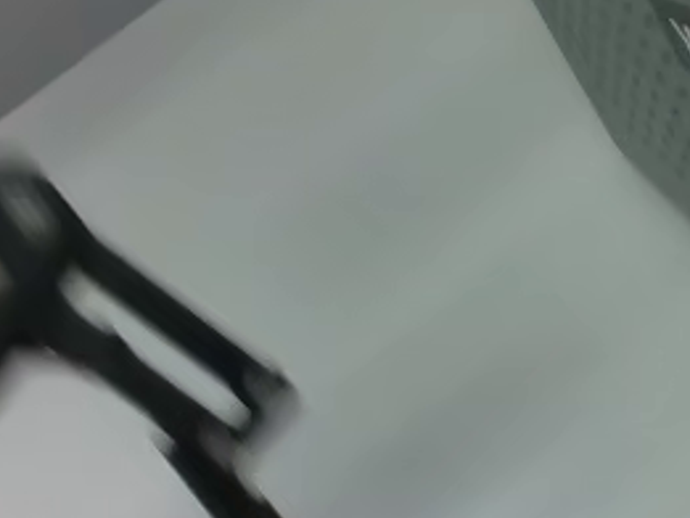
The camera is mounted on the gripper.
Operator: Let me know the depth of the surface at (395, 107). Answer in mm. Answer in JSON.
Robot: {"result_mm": 570}
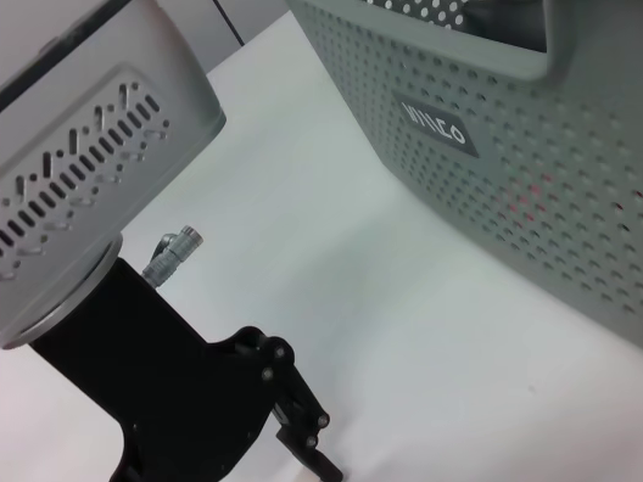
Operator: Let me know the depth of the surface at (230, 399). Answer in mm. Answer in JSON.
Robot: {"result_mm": 246}
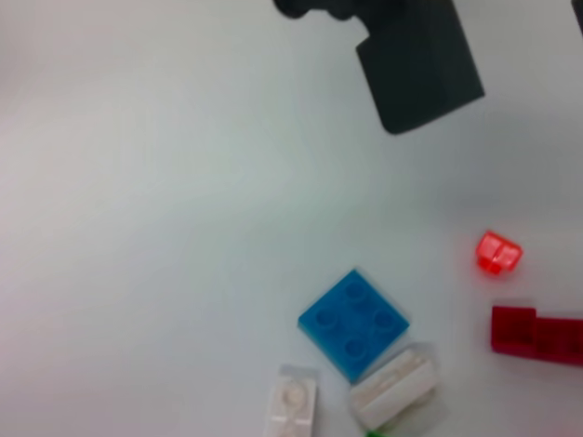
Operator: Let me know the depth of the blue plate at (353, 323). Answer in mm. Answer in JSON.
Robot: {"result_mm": 216}
